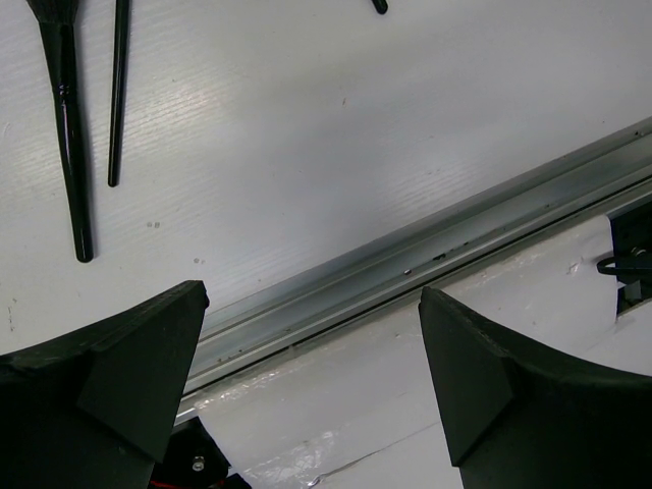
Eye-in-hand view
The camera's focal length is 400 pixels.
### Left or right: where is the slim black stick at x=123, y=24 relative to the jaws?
left

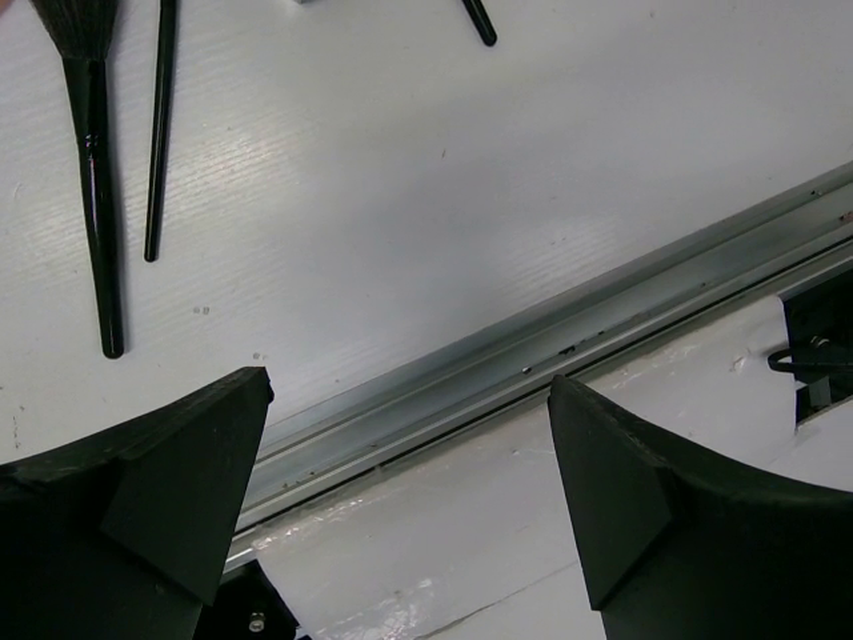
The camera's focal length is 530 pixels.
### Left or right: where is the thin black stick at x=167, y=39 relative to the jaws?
left

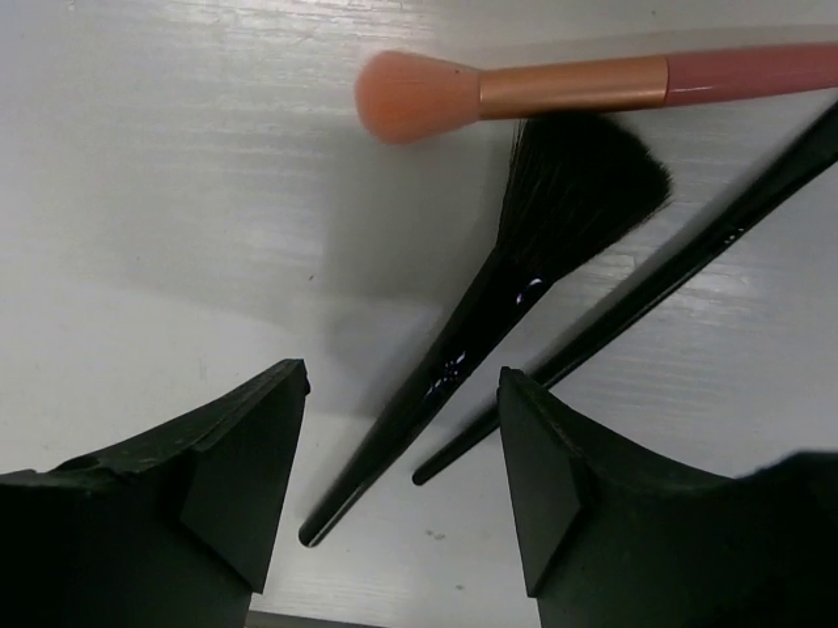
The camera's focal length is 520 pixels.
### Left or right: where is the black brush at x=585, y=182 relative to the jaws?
right

